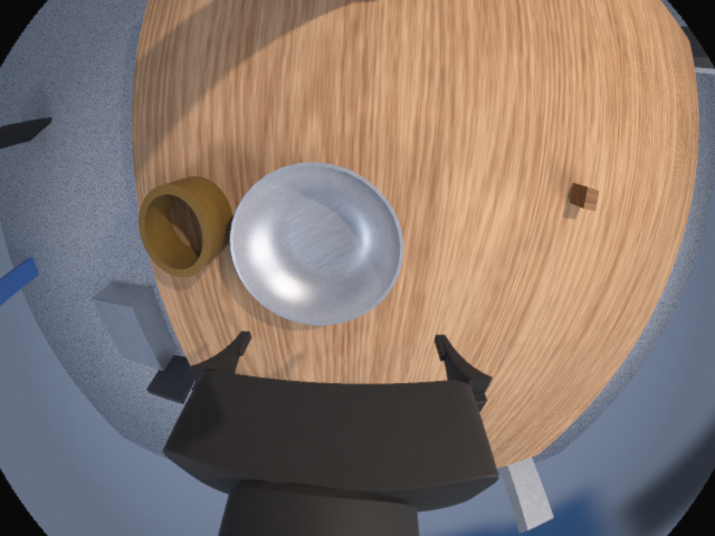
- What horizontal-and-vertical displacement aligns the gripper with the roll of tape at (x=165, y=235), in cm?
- Left 20.5 cm, then up 2.9 cm
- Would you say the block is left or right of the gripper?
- Right
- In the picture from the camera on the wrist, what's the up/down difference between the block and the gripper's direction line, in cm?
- Up 7.9 cm
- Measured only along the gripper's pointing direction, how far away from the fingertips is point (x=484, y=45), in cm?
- 13.8 cm
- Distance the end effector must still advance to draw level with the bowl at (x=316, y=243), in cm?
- 12.7 cm
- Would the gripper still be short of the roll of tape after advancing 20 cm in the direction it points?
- No
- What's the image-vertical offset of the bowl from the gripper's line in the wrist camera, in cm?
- Up 0.6 cm
